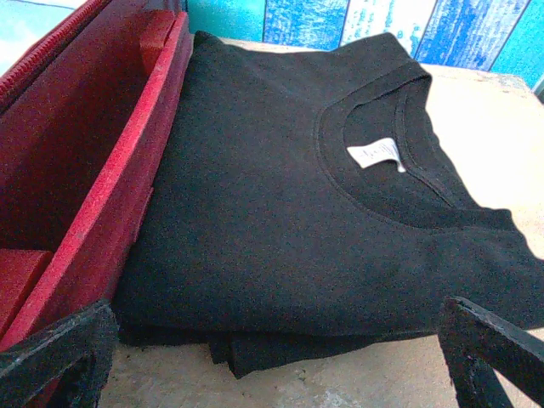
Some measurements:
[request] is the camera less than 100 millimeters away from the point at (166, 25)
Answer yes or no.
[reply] No.
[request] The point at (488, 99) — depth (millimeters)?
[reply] 358
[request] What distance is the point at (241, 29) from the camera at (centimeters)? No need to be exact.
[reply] 41
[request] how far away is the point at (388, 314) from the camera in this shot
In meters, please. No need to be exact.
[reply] 0.16
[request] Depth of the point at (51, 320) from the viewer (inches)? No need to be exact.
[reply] 3
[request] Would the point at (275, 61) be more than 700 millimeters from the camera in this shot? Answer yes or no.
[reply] No.
